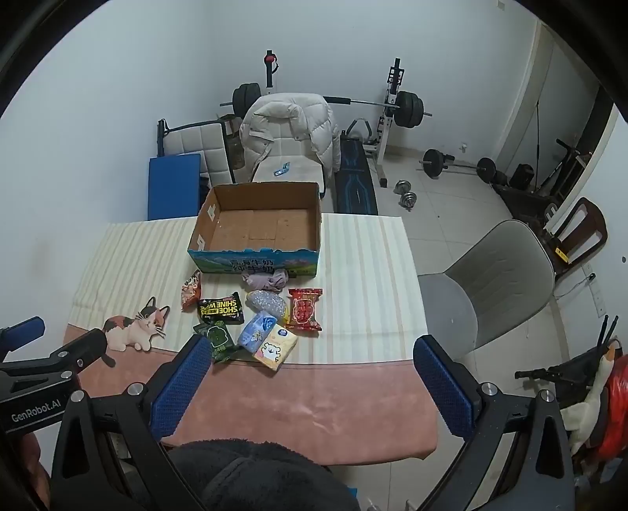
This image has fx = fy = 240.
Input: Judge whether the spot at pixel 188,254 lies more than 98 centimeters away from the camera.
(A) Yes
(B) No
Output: B
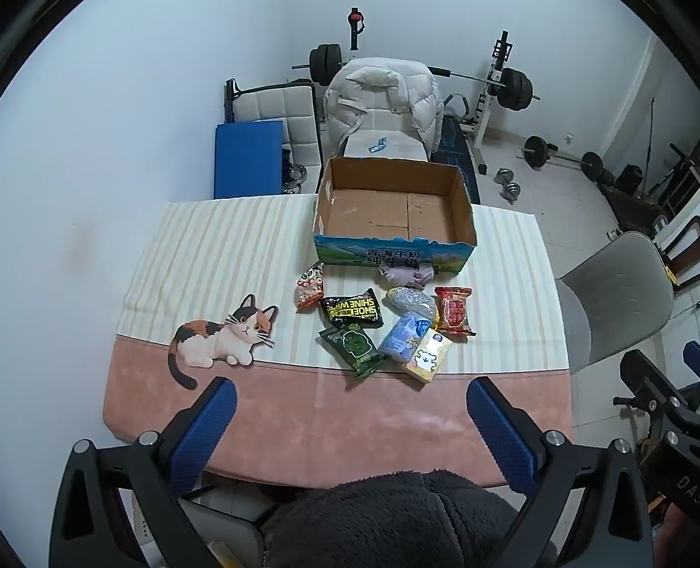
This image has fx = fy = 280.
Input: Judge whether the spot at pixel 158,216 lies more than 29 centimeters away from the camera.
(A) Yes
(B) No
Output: A
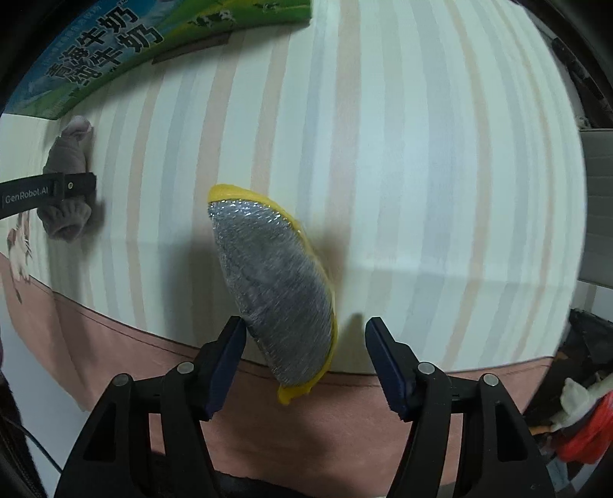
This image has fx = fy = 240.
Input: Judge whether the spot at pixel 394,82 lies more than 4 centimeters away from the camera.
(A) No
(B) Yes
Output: B
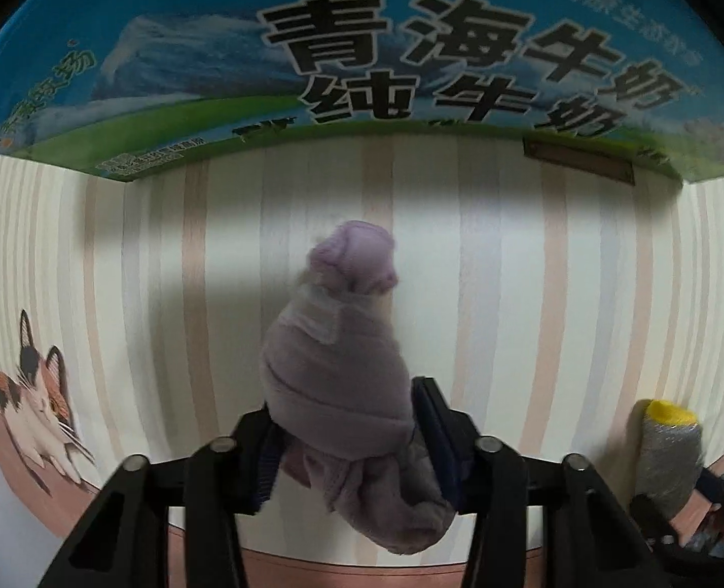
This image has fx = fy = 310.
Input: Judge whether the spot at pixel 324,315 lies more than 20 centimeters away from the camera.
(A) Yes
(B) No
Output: B
